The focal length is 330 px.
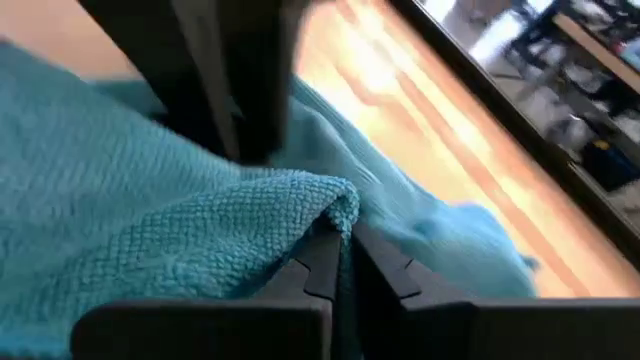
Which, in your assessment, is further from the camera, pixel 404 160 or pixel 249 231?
pixel 404 160

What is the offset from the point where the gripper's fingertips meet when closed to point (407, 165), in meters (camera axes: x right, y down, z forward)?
(0.043, -0.028, 0.091)

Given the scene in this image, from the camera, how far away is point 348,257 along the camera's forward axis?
9.1cm

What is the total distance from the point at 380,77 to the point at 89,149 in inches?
8.19

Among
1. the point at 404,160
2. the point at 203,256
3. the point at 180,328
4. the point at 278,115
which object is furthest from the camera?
the point at 404,160

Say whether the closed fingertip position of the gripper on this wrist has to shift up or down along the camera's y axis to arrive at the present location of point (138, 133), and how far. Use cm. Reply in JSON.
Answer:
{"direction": "up", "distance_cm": 3.3}

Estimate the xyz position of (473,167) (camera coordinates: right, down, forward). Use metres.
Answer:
(0.115, -0.010, 0.244)

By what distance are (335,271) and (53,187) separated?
0.081m

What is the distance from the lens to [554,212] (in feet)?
0.886

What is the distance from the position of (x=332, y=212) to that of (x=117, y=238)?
0.186 ft

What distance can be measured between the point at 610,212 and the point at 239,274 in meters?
0.362

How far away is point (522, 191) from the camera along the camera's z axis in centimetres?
26.2

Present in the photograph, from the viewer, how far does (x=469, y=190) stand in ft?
0.722

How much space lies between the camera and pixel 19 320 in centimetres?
7.2

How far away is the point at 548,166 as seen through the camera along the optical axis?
0.323 metres

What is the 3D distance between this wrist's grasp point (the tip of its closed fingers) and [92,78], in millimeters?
114

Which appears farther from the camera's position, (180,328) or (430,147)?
(430,147)

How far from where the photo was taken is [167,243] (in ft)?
0.268

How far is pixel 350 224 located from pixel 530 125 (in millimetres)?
317

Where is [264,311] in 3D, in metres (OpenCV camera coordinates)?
(-0.006, 0.014, 0.035)

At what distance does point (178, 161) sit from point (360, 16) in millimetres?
273

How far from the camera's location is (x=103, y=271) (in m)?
0.077

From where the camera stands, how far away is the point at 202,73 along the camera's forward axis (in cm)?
10.1

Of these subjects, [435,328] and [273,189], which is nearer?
[435,328]

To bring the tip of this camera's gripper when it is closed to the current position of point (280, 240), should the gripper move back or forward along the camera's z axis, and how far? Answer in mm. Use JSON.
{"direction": "back", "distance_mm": 24}

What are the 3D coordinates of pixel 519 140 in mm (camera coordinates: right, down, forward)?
(205, -41, 333)

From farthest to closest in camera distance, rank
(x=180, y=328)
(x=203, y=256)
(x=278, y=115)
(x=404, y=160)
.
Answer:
(x=404, y=160), (x=278, y=115), (x=203, y=256), (x=180, y=328)
